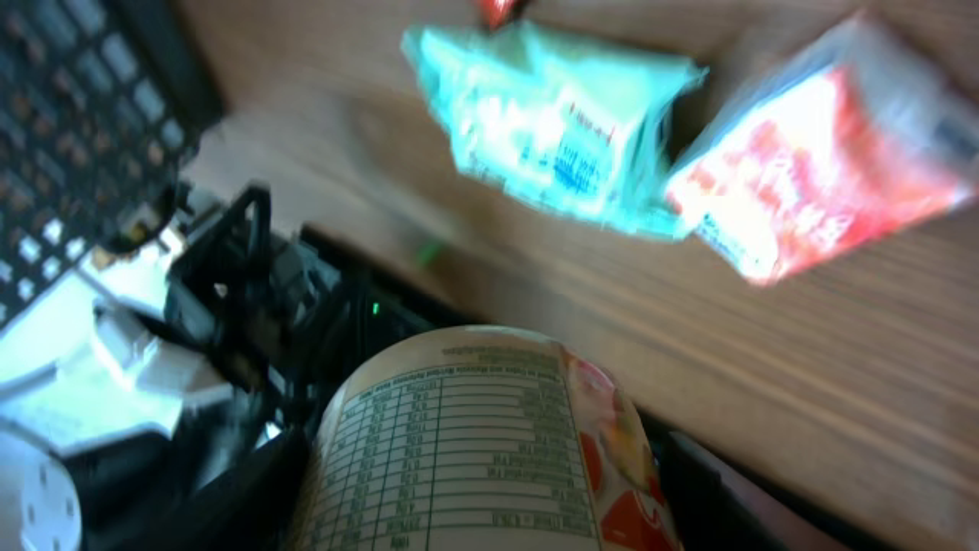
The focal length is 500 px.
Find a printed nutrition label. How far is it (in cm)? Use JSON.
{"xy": [453, 469], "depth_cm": 6.6}
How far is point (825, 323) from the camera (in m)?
0.210
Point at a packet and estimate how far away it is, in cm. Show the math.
Location: (831, 159)
Opposite edges: (769, 77), (878, 236)
Apparent size = √((878 - 769)² + (236 - 77)²) = 193 px
Real size ≈ 5.5 cm
Distance from the camera = focal length × real size / apparent size = 500 × 5.5 / 193 = 14.2 cm
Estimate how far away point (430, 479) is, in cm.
6.5
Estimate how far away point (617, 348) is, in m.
0.327
